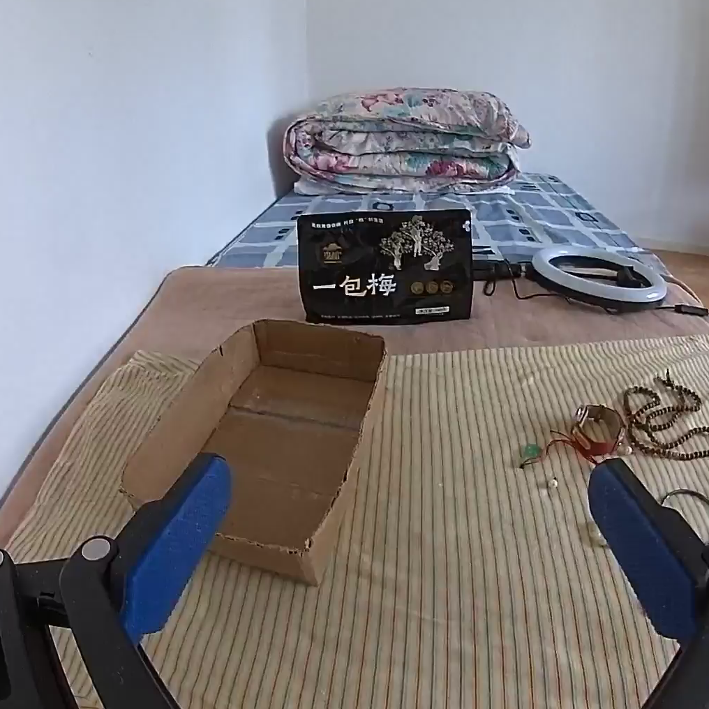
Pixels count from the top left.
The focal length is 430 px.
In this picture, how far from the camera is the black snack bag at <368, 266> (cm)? 58 cm
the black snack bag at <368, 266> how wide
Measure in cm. 15 cm
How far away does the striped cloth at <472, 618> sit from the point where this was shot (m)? 0.26 m
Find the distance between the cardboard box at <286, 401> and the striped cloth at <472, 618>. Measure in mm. 288 mm
